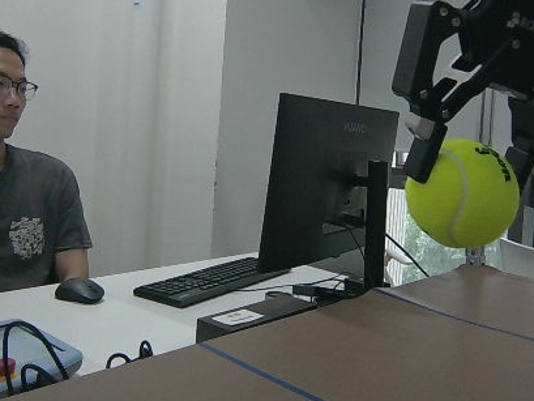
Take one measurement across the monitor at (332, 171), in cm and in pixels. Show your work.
Physical size ≈ 31.9 cm
Edge pixels: (321, 261), (342, 103)
Size in the image = √((342 − 321)² + (261 − 103)²) = 159 px
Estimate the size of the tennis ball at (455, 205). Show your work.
Physical size ≈ 6.5 cm
Edge pixels: (428, 233), (503, 158)
Size in the image = √((503 − 428)² + (233 − 158)²) = 106 px
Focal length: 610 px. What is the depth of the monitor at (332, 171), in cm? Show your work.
Depth = focal length × physical size ÷ size in the image = 610 × 31.9 ÷ 159 = 122.4 cm
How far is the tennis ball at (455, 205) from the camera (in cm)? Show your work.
Depth = focal length × physical size ÷ size in the image = 610 × 6.5 ÷ 106 = 37.4 cm
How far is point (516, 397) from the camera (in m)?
0.692
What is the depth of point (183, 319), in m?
1.180
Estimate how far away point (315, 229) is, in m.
1.181
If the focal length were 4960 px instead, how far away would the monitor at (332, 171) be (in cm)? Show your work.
Depth = focal length × physical size ÷ size in the image = 4960 × 31.9 ÷ 159 = 995.1 cm
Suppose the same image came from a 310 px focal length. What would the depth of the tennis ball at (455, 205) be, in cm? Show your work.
Depth = focal length × physical size ÷ size in the image = 310 × 6.5 ÷ 106 = 19.0 cm
